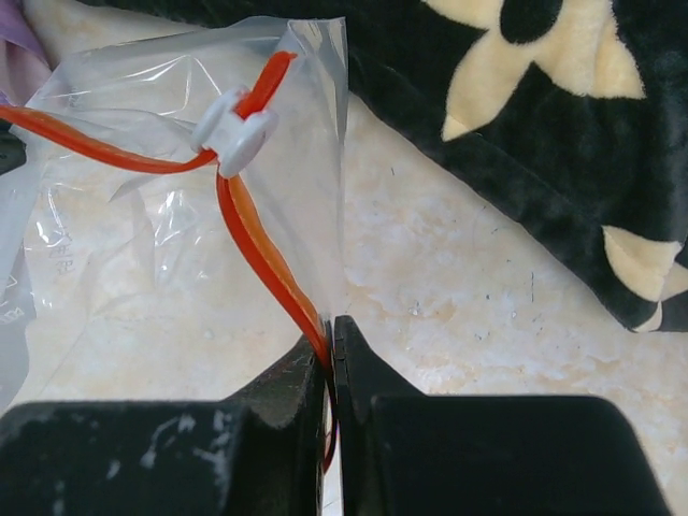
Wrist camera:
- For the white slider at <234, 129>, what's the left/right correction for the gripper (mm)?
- Just about 21 millimeters left.
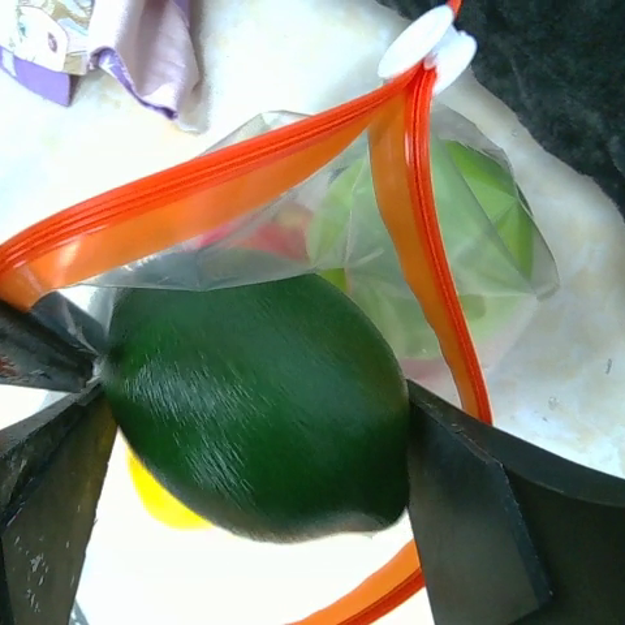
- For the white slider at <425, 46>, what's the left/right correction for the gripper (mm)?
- Just about 33 millimeters right.
